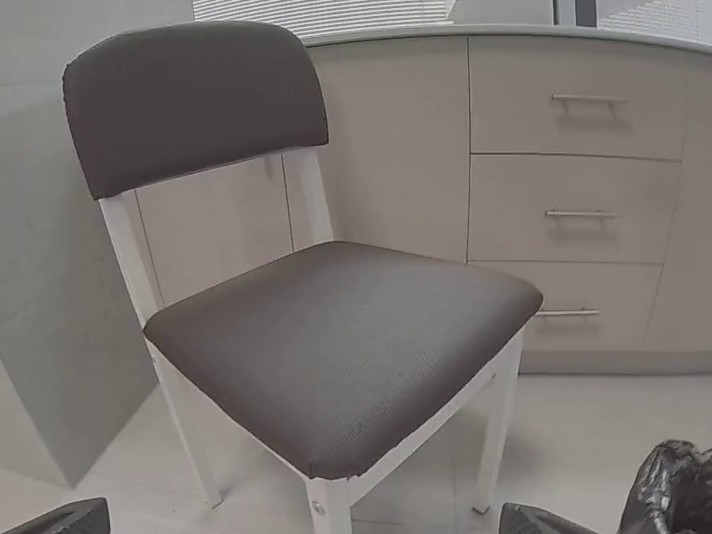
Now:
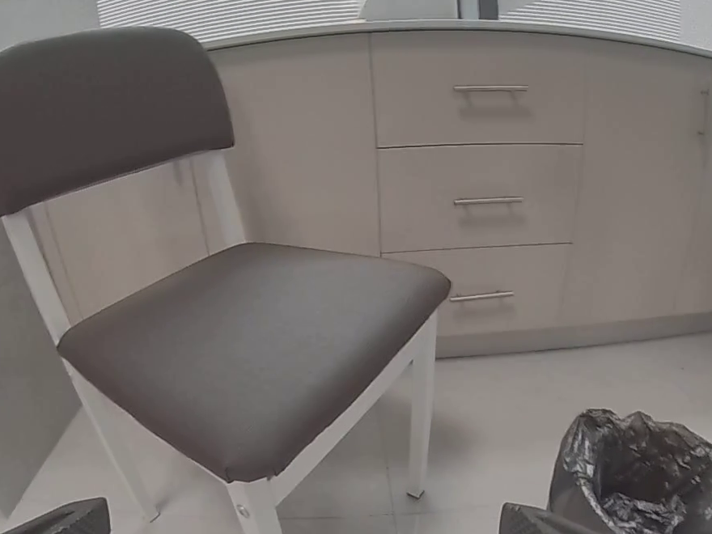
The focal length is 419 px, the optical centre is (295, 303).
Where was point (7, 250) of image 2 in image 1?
[101, 232]
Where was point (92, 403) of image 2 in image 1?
[171, 386]
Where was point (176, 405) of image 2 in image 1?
[263, 396]
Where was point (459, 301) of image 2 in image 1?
[543, 316]
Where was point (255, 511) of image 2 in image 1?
[330, 510]
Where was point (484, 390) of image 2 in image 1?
[559, 410]
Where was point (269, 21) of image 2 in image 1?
[361, 20]
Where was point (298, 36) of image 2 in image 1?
[394, 37]
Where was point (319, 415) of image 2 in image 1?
[405, 419]
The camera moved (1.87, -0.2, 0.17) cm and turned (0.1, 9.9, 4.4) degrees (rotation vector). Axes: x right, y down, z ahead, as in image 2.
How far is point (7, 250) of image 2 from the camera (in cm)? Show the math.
Same point in image 1: (101, 232)
Lens distortion: too large to triangulate
Depth ≈ 78.7 cm
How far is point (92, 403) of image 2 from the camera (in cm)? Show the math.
Same point in image 1: (171, 386)
Lens distortion: too large to triangulate
Depth ≈ 56.3 cm
